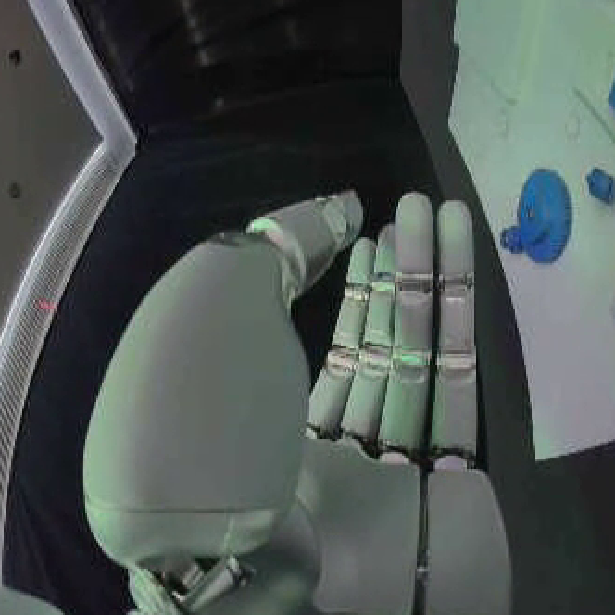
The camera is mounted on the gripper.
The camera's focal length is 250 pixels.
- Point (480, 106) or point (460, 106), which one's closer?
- Point (480, 106) is in front.
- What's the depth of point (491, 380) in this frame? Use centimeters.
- I'd estimate 28.8 cm.
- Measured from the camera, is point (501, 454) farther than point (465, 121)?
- No.
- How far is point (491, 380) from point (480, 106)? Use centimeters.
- approx 29.0 cm
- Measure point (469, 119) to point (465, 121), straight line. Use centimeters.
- About 1.7 cm, straight-line.
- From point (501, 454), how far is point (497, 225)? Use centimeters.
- Straight line: 22.5 cm.
